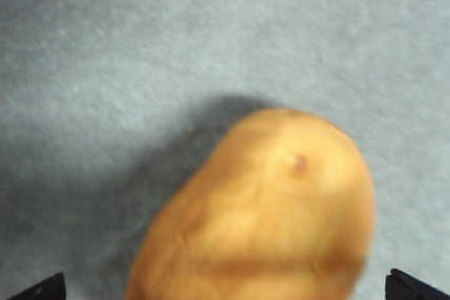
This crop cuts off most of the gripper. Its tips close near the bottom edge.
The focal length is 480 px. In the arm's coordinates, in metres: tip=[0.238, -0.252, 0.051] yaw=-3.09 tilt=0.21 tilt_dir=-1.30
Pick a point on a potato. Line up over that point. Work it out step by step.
Potato: pixel (251, 255)
Going straight down, the gripper lands at: (226, 287)
Gap right in the picture ≈ 0.008 m
Gap up in the picture ≈ 0.012 m
Picture right, in the arm's axes = (cos(yaw), sin(yaw)) = (cos(-3.09), sin(-3.09)) = (-0.999, -0.052)
Picture up, in the arm's axes = (-sin(yaw), cos(yaw)) = (0.052, -0.999)
Move = gap right × picture right + gap up × picture up = 0.008 × (-0.999, -0.052) + 0.012 × (0.052, -0.999) = (-0.007, -0.012) m
New position = tip + move = (0.238, -0.252) + (-0.007, -0.012) = (0.231, -0.264) m
Distance to move = √((-0.007)² + (-0.012)²) = 0.014 m
Lined up already (within 0.02 m)? 0.014 < 0.02, so yes
